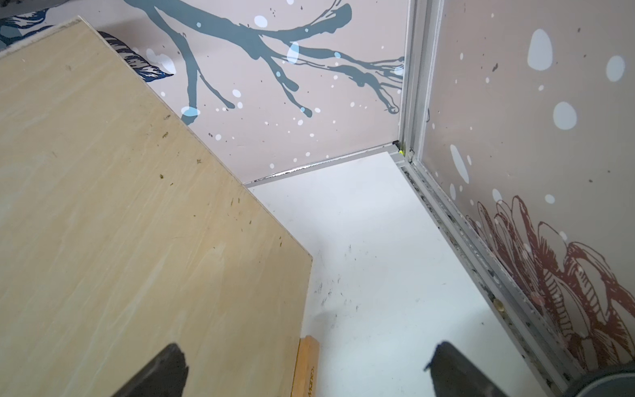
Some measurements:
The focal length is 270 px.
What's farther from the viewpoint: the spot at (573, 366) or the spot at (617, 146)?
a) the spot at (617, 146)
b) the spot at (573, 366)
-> b)
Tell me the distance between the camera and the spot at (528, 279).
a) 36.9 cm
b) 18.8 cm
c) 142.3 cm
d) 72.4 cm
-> a)
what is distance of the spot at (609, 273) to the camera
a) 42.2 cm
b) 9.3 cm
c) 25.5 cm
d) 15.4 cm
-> c)
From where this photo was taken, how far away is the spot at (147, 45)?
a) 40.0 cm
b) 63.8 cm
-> a)
